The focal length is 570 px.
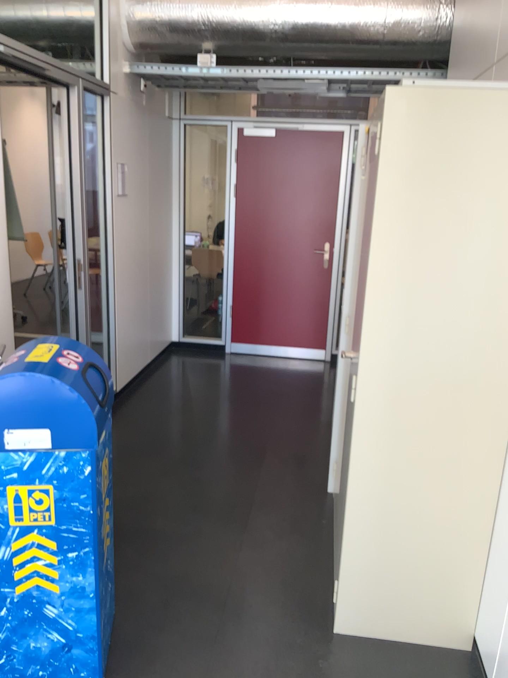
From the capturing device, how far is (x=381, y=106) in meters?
1.69

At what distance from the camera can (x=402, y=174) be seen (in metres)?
1.71

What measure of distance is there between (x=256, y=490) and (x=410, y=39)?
294 cm

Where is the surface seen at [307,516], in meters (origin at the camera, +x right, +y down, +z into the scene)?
(0.26, 0.90, 2.86)

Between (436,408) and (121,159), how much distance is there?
10.1 ft

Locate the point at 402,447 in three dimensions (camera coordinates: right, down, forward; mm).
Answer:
(497, 373, 1928)

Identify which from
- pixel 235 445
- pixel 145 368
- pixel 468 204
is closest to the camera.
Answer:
pixel 468 204

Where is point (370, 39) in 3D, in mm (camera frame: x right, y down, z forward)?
(745, -1919, 3686)

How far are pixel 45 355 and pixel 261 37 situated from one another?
2966 mm

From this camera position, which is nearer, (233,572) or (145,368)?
(233,572)

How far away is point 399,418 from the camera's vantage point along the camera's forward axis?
74.9 inches

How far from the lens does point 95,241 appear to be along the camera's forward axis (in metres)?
3.90

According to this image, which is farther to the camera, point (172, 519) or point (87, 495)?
point (172, 519)

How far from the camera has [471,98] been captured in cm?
163

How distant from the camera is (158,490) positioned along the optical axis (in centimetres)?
305

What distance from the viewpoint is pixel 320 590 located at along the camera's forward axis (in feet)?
7.68

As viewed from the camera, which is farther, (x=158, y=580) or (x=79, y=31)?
(x=79, y=31)

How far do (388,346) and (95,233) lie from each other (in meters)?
2.66

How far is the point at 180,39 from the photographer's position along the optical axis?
390 centimetres

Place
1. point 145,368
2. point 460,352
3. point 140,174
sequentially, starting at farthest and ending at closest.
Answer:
point 145,368 → point 140,174 → point 460,352

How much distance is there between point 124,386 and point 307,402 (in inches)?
56.2

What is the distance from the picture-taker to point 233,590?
2.32m

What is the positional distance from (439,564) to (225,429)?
6.67 ft
